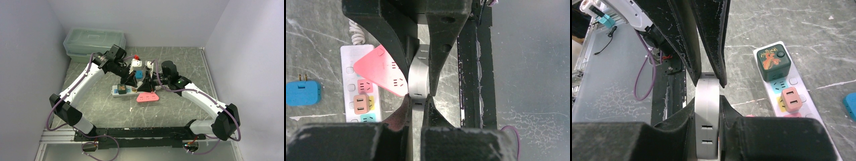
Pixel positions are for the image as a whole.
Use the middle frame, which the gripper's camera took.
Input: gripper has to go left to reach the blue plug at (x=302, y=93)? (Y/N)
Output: Y
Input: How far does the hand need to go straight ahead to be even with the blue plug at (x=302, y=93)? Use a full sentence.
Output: For the fingertips to be even with the blue plug at (x=302, y=93), the arm must advance 0.105 meters.
